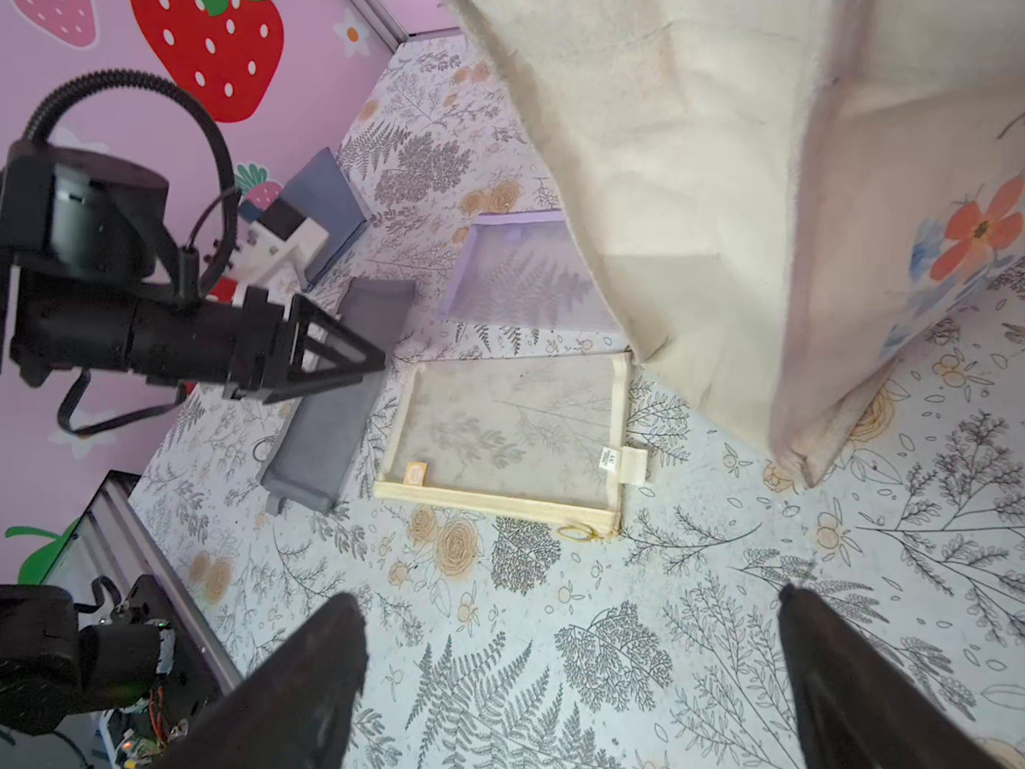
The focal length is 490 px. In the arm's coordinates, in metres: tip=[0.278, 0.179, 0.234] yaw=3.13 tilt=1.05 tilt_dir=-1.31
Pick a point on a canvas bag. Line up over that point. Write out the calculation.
Canvas bag: pixel (809, 142)
Spot straight below the gripper: (747, 641)
Error right in the image ≈ 0.066 m
Error up in the image ≈ 0.111 m
Image right, in the arm's axes = (cos(yaw), sin(yaw)) = (cos(3.13), sin(3.13)) = (-1.000, 0.012)
Image up, in the arm's axes = (-sin(yaw), cos(yaw)) = (-0.012, -1.000)
Move = error right × image right + error up × image up = 0.066 × (-1.000, 0.012) + 0.111 × (-0.012, -1.000) = (-0.067, -0.110) m
Goal = tip + move = (0.278, 0.179) + (-0.067, -0.110) = (0.211, 0.069) m
Distance to move = √((-0.067)² + (-0.110)²) = 0.129 m
Lined up already (within 0.02 m)? 0.129 ≥ 0.02, so no
